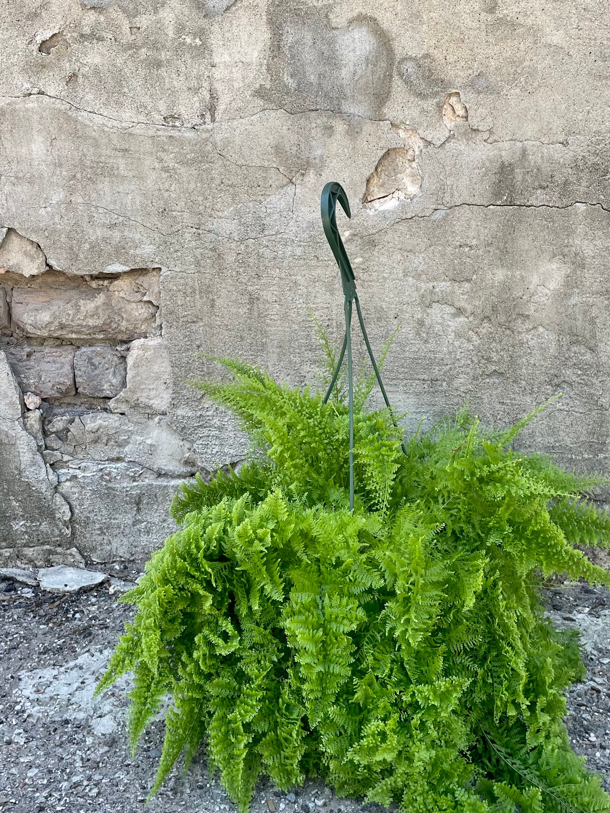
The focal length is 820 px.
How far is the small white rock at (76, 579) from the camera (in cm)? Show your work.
Endpoints: (37, 572), (105, 580)
Physical size ≈ 27.5 cm
Size in the image = √((105 − 37)² + (580 − 572)²) = 68 px
Distance from the camera = focal length × physical size ÷ size in the image = 820 × 27.5 ÷ 68 = 331.6 cm
